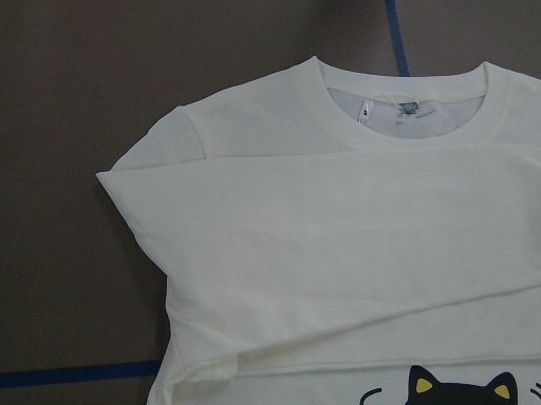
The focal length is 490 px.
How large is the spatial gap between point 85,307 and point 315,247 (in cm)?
17.4

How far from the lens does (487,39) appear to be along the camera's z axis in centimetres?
48.5

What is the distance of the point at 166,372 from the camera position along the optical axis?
0.328 meters

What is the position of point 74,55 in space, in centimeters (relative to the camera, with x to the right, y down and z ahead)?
(-16.9, -12.7, 43.2)

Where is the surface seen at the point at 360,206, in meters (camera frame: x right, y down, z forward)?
(0.074, 0.003, 0.401)

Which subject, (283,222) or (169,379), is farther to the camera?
(283,222)

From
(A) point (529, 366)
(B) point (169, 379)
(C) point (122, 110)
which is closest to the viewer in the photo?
(B) point (169, 379)

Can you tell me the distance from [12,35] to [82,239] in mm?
202

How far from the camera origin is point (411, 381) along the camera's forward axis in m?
0.351

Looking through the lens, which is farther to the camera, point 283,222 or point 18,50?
point 18,50

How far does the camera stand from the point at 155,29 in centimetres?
45.1

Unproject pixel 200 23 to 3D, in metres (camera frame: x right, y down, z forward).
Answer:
(-0.064, -0.165, 0.458)

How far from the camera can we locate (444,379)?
1.159 ft

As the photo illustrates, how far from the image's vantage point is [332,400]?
341mm

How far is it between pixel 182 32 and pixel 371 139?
197 mm

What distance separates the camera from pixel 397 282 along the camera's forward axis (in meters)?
0.377

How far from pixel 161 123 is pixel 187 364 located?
196 millimetres

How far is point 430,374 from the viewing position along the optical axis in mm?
353

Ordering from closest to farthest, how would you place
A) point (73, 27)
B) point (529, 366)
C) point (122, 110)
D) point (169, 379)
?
1. point (169, 379)
2. point (529, 366)
3. point (122, 110)
4. point (73, 27)

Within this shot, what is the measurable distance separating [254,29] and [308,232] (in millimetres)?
205

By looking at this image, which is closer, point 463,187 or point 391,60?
point 463,187

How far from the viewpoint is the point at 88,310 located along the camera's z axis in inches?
13.83

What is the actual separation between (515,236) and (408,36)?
215 mm
